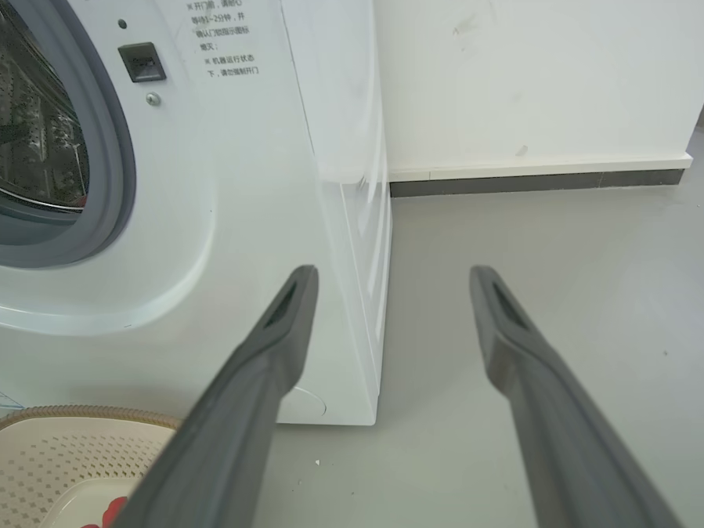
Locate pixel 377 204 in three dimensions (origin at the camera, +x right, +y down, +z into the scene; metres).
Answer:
(0.040, -0.097, 0.612)

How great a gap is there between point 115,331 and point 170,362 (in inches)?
2.60

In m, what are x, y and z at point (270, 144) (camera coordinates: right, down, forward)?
(-0.053, -0.078, 0.254)

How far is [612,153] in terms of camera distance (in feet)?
2.64

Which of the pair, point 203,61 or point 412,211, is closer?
point 203,61

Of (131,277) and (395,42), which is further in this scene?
(395,42)

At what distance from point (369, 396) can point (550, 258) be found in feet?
1.60

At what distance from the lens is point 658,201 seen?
0.81 m

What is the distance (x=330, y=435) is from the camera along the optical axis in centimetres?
54.9

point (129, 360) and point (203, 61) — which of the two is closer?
point (203, 61)

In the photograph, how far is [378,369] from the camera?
0.56 meters

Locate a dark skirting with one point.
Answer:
(538, 182)

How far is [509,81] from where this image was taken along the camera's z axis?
2.456 ft

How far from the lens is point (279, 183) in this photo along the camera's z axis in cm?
27.3

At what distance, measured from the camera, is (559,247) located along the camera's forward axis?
75.6cm

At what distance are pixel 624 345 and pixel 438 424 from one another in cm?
32.7

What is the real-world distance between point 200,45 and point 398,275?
59.8cm

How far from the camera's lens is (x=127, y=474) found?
0.53m
